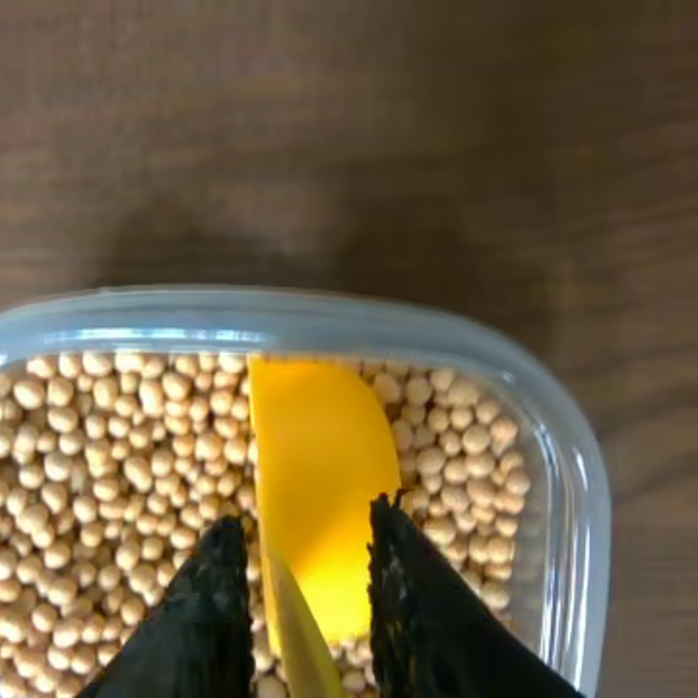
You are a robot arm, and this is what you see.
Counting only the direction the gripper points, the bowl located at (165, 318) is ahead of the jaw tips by 52 millimetres.
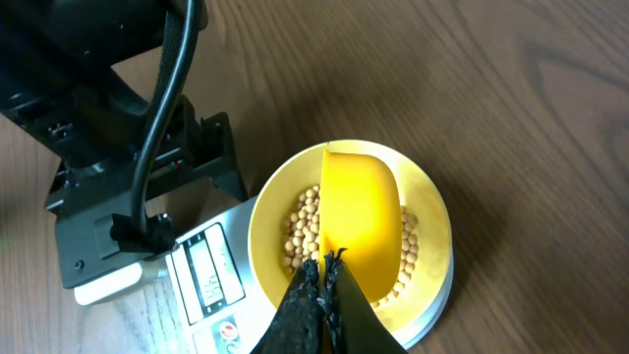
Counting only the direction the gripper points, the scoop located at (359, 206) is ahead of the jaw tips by 25 millimetres.
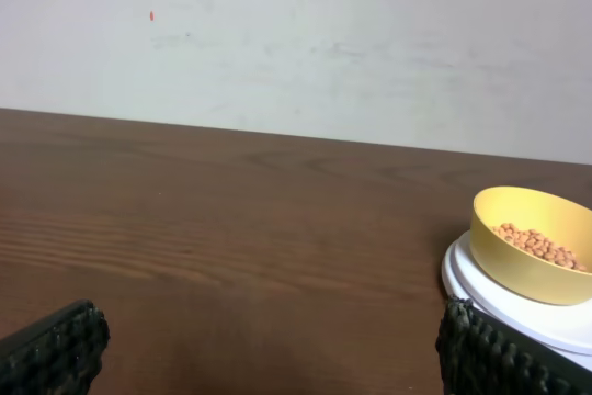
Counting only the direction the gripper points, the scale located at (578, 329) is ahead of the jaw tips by 121 millimetres.
